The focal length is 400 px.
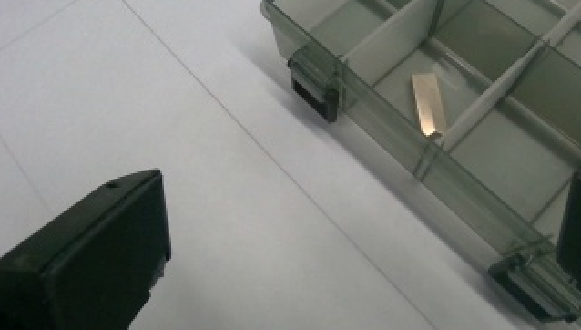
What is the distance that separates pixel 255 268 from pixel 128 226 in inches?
3.92

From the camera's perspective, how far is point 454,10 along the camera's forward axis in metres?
0.171

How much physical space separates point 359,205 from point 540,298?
0.076 m

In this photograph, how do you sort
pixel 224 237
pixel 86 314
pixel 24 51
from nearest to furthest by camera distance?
pixel 86 314
pixel 224 237
pixel 24 51

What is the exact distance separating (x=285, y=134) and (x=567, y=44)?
0.489ft

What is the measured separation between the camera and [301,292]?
164mm

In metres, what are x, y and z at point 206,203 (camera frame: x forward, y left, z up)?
(0.183, 0.037, -0.017)

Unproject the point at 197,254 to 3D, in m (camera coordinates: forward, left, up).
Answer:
(0.176, 0.040, -0.039)

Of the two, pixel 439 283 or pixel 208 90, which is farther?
pixel 208 90

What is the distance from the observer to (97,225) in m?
0.069

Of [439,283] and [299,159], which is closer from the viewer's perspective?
[439,283]

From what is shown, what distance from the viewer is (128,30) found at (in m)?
0.224

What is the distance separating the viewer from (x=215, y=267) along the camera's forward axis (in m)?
0.173

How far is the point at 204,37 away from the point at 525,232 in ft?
0.586

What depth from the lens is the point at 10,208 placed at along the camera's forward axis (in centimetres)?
19.5

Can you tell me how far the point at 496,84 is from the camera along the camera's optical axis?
140 millimetres

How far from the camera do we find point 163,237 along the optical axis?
0.090m

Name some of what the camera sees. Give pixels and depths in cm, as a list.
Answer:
- compartment box [503,82]: 14.5 cm
